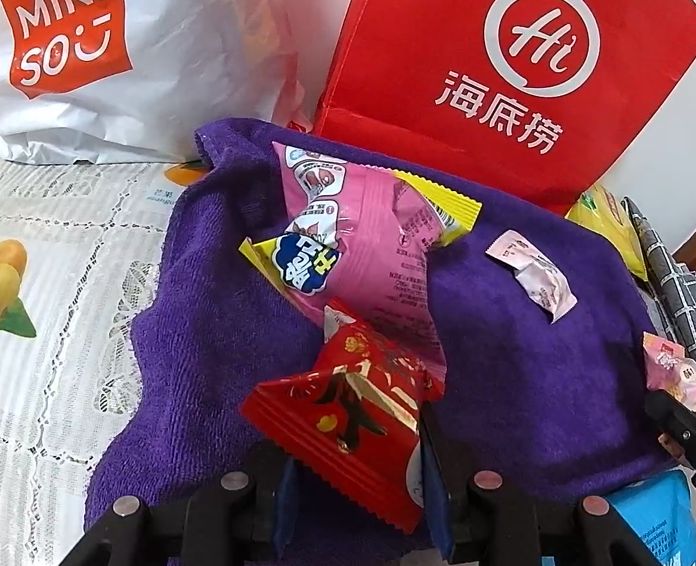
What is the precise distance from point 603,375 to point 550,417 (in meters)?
0.078

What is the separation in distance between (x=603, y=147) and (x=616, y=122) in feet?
0.082

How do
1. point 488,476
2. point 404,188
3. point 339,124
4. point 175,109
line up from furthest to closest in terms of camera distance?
1. point 339,124
2. point 175,109
3. point 404,188
4. point 488,476

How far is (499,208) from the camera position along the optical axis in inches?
9.85

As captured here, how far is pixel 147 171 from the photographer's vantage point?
0.202m

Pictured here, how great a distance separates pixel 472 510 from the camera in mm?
64

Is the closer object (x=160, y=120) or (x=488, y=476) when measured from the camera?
(x=488, y=476)

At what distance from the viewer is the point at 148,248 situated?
167mm

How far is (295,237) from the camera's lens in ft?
0.454

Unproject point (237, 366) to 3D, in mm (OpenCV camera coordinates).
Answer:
(-38, 28, 120)

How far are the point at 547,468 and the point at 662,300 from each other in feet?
1.085

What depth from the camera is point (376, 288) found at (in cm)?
13.5

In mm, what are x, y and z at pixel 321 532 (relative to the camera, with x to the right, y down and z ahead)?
(-8, 71, 87)

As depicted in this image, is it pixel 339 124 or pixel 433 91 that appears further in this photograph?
pixel 339 124

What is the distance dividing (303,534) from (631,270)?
0.442 metres

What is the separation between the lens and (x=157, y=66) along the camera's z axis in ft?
0.487

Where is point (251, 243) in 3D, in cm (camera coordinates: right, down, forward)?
(-4.0, -1.7, 14.7)

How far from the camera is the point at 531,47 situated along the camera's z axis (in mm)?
175

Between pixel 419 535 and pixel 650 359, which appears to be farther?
pixel 650 359

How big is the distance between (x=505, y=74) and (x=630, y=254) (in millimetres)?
275

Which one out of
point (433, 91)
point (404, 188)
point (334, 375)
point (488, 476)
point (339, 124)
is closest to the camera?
point (488, 476)

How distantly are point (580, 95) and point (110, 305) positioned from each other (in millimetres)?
307

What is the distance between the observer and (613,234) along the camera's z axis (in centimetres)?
31.0
